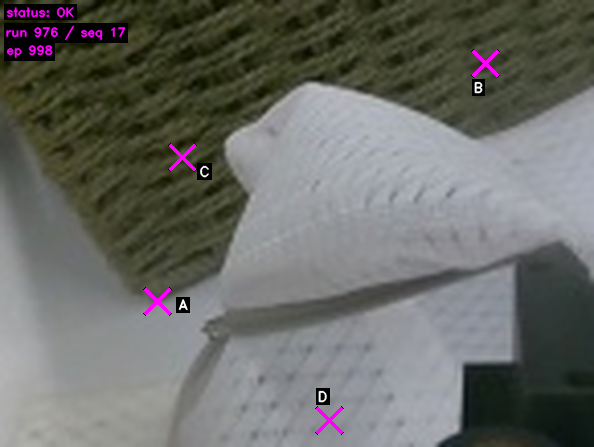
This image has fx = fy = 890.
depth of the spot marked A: 320 millimeters
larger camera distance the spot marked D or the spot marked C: The spot marked C
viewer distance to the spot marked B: 312 millimeters
